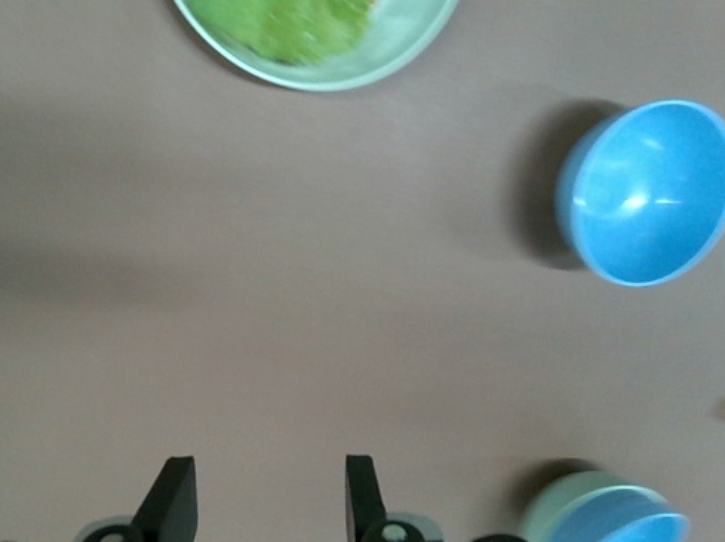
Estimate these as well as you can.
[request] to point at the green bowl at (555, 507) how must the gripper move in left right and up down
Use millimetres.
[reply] 221 mm to the right, 167 mm down
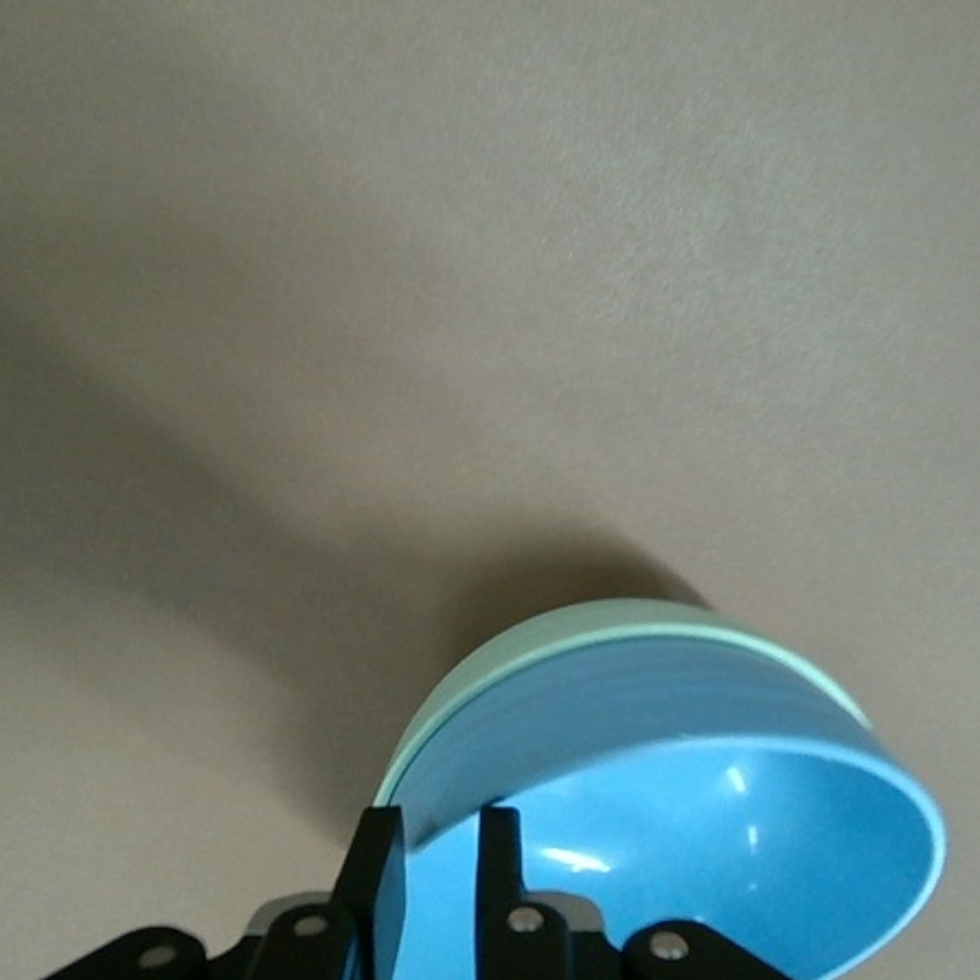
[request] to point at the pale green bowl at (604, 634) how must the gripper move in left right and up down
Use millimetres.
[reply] 34 mm to the right, 39 mm up
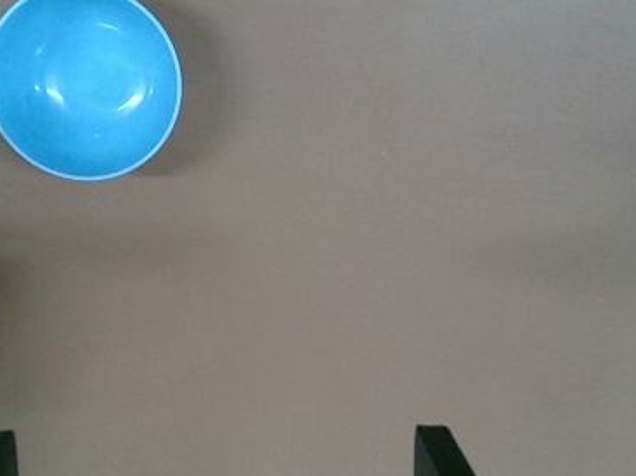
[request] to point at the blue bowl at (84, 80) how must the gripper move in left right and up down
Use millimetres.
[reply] 121 mm to the left, 112 mm up
